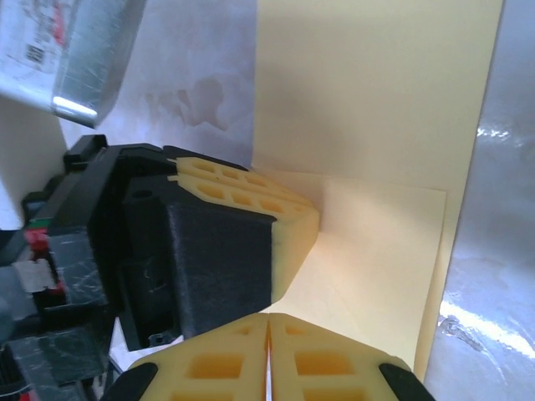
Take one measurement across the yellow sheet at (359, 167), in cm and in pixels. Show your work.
Real size ≈ 9.2 cm
Edges: (254, 146), (463, 188)
Apparent size = sqrt((463 - 254)^2 + (188 - 146)^2) = 213 px
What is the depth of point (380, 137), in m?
0.123
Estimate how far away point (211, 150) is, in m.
0.183
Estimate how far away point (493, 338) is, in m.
0.111
